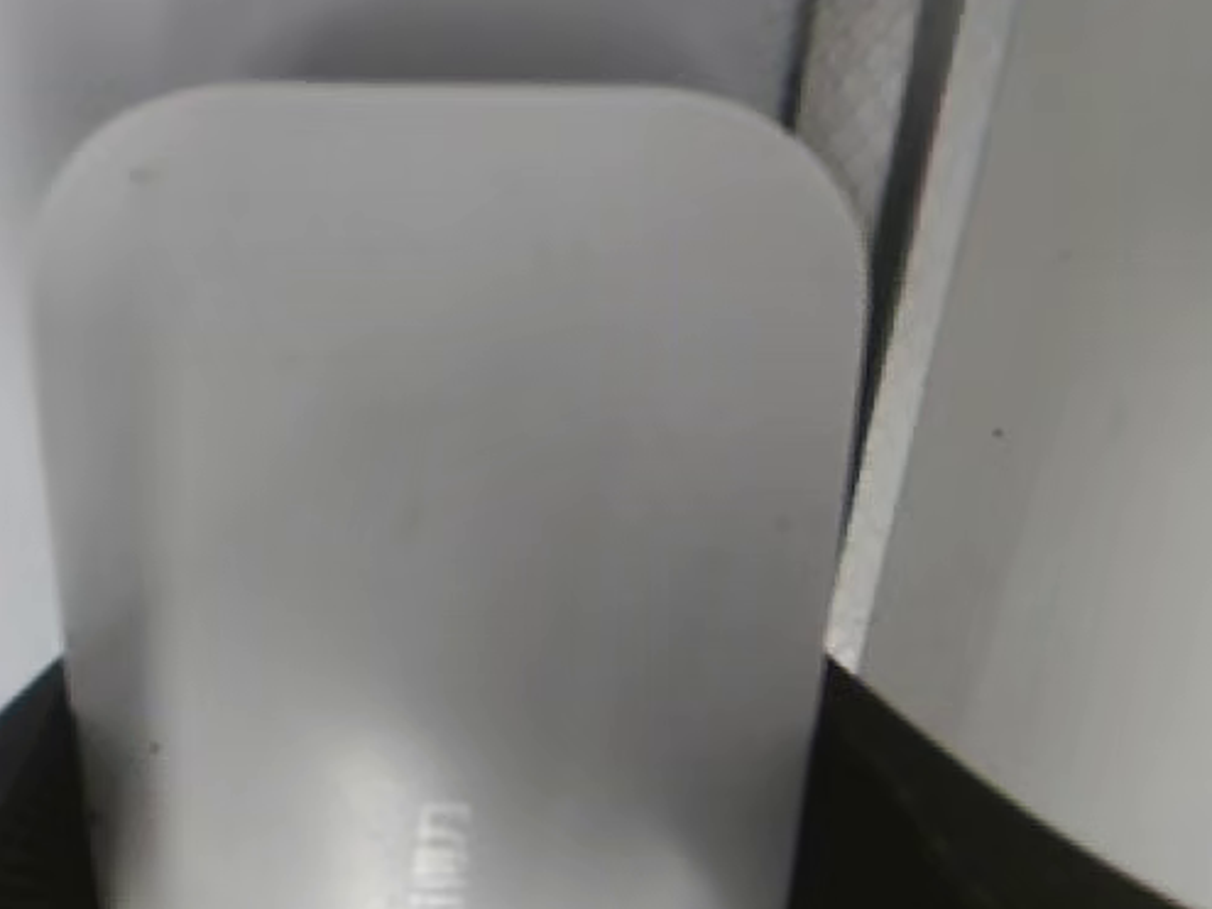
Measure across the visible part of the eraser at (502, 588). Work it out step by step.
Real size ≈ 6.1 cm
Opposite edges: (62, 588), (831, 588)
Apparent size = 831 - 62 = 769 px
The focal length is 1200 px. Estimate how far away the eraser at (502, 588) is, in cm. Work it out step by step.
Distance = focal length · real size / apparent size = 1200 · 6.1 / 769 = 9.5 cm
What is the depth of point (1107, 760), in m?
0.159
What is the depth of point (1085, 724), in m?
0.157
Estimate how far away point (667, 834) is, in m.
0.101
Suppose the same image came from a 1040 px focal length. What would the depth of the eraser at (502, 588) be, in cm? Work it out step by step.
Distance = focal length · real size / apparent size = 1040 · 6.1 / 769 = 8.2 cm
